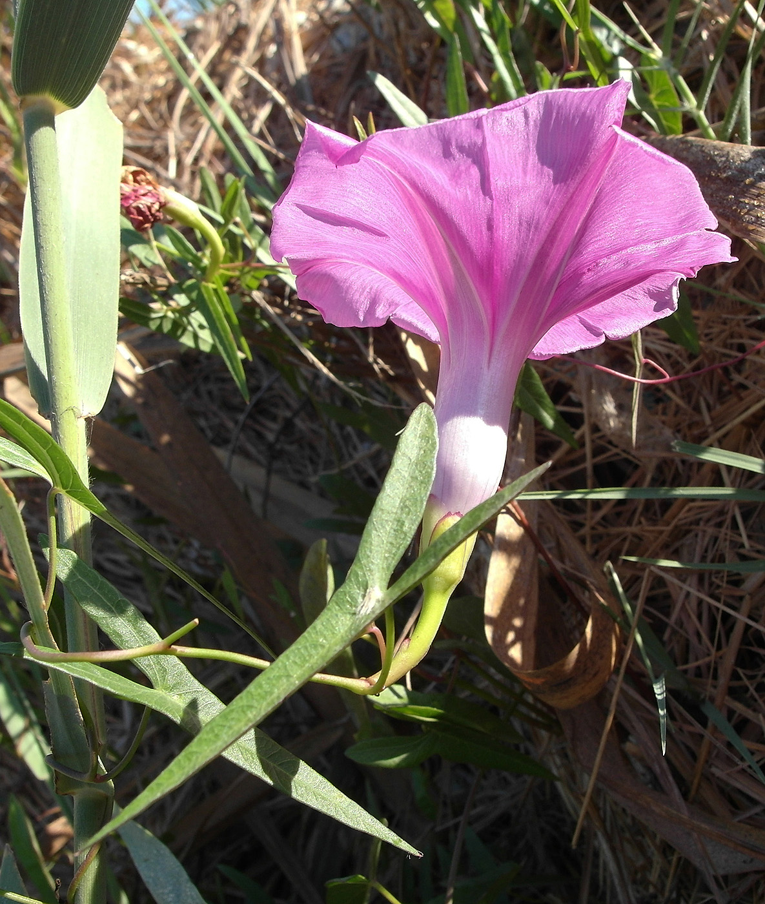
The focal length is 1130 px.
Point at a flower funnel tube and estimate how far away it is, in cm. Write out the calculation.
Location: (496, 248)
Edge pixels: (300, 284), (709, 212)
Size in the image = √((709 − 300)² + (284 − 212)²) = 415 px
Real size ≈ 6.4 cm
Depth = focal length × real size ÷ size in the image = 1130 × 6.4 ÷ 415 = 17.4 cm
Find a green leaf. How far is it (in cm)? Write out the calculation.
Location: (329, 622)
Edge pixels: (90, 842), (434, 420)
Size in the image = √((434 − 90)² + (842 − 420)²) = 544 px
Real size ≈ 6.9 cm
Depth = focal length × real size ÷ size in the image = 1130 × 6.9 ÷ 544 = 14.3 cm
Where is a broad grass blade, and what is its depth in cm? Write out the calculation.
Location: (81, 253)
Edge pixels: (81, 413), (97, 88)
Size in the image = √((97 − 81)² + (413 − 88)²) = 325 px
Real size ≈ 5.6 cm
Depth = focal length × real size ÷ size in the image = 1130 × 5.6 ÷ 325 = 19.5 cm
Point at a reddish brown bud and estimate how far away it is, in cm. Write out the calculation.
Location: (140, 198)
Edge pixels: (130, 166), (149, 228)
Size in the image = √((149 − 130)² + (228 − 166)²) = 65 px
Real size ≈ 1.2 cm
Depth = focal length × real size ÷ size in the image = 1130 × 1.2 ÷ 65 = 20.9 cm
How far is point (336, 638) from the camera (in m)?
0.141
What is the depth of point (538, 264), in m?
0.175
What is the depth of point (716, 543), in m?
0.237
